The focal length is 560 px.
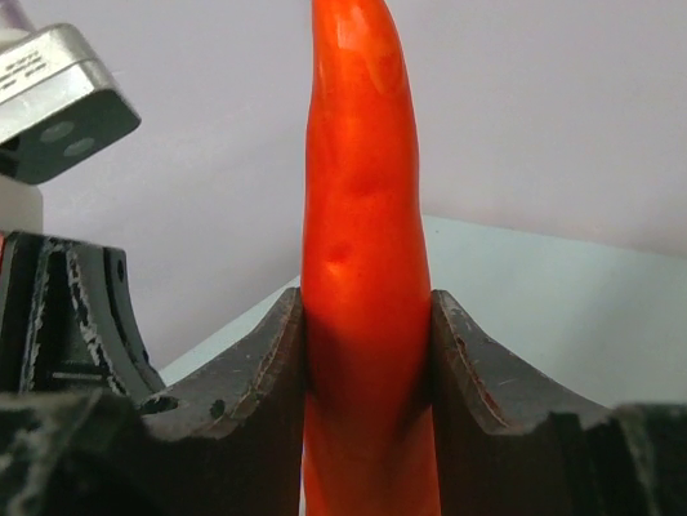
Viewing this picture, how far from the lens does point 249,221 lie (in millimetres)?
783

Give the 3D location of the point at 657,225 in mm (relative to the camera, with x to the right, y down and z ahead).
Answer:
(364, -38, 619)

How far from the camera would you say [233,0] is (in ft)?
2.33

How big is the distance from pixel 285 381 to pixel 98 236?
0.62 metres

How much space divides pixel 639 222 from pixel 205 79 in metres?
0.56

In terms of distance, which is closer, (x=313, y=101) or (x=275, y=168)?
(x=313, y=101)

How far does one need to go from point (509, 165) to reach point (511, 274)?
15.9cm

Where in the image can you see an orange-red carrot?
(364,225)

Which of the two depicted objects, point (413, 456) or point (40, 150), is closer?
point (413, 456)

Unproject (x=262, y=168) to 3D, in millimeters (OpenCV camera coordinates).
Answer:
(-113, -126, 782)

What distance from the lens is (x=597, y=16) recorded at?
554 mm

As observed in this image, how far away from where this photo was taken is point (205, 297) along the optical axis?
0.76 meters

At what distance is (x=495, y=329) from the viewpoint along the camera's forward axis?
57.9 cm

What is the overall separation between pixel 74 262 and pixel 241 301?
25.41 inches

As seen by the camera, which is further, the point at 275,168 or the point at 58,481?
the point at 275,168

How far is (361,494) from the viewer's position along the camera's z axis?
0.13 m

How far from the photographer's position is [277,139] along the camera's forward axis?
31.15 inches

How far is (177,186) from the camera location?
0.71 meters
